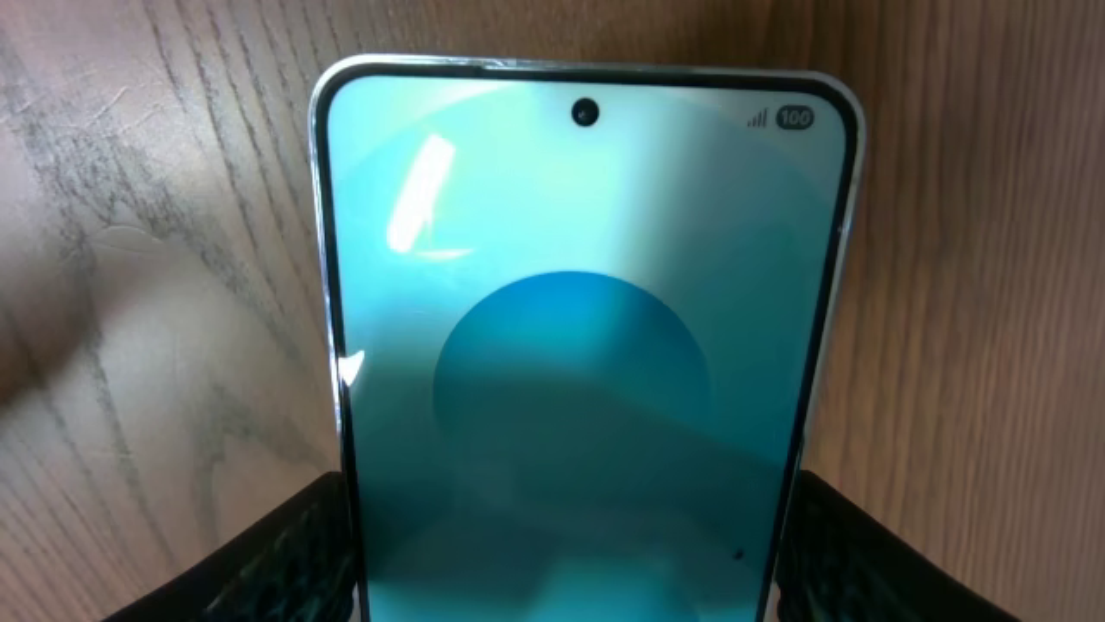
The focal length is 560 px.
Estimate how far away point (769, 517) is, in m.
0.086
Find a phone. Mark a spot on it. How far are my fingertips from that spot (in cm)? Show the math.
Where the fingertips would meet: pixel (551, 510), depth ≈ 9.5 cm
Phone: pixel (584, 215), depth ≈ 7.4 cm
Ahead = object depth − fingertip depth = 7.4 − 9.5 = -2.1 cm
Right of the fingertips ≈ 0.5 cm
Down from the fingertips ≈ -4.6 cm
Straight-line distance = √(ahead² + right² + down²) = √((-2.1)² + 0.5² + (-4.6)²) = 5.1 cm
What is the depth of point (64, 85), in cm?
15.9
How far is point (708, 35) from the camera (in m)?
0.183
